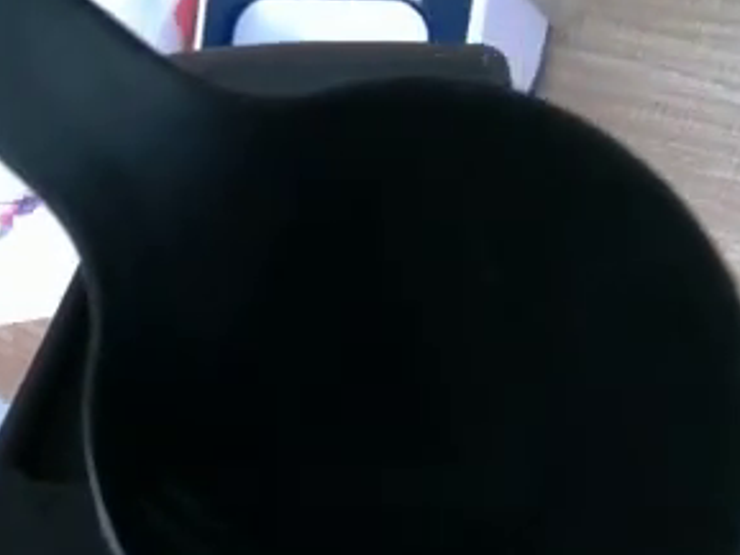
Camera distance of the scanner located at (359,1), in cm? approx. 23.6 cm
Looking at this photo, is pixel (654,136) or pixel (439,6) farther from where the picture was taken? pixel (654,136)
Say the depth of pixel (736,131). (Unit: cm) approx. 26.2 cm
Based on this photo, what's the distance between the scanner located at (359,1) and pixel (290,26), in cm? approx. 2.3 cm
What depth would a depth sensor at the camera report for pixel (290,26), in cm? approx. 24.5 cm
Give me the range from the camera to pixel (370,14). (Unit: cm) approx. 23.5 cm
How far is pixel (736,62) from where the picture was taken, in cm? approx. 26.4 cm
dist pixel (736,62) to pixel (707,60), in cm? approx. 0.7 cm
